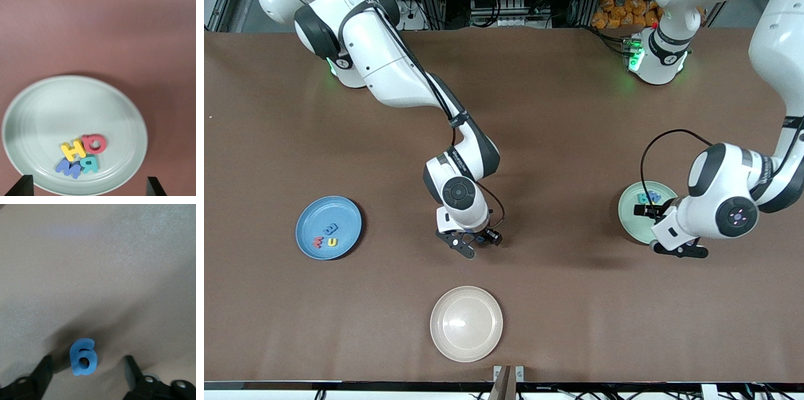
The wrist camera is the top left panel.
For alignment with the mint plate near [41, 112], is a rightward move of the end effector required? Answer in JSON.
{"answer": false}
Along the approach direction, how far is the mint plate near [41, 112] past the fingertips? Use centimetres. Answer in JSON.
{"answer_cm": 11.4}
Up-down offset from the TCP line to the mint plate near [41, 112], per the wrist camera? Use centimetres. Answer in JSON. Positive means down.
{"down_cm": -5.4}
